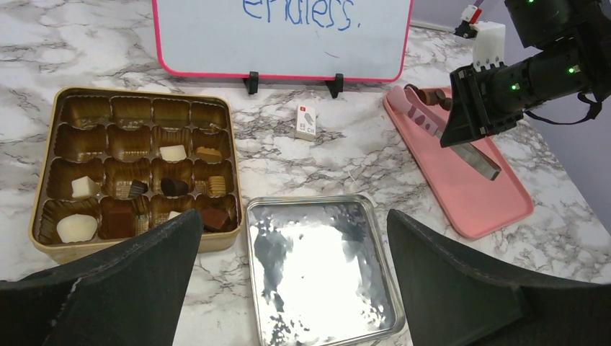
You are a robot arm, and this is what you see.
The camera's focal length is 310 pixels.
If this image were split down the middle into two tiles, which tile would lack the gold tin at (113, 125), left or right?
Right
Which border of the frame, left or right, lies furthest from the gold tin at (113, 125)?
Right
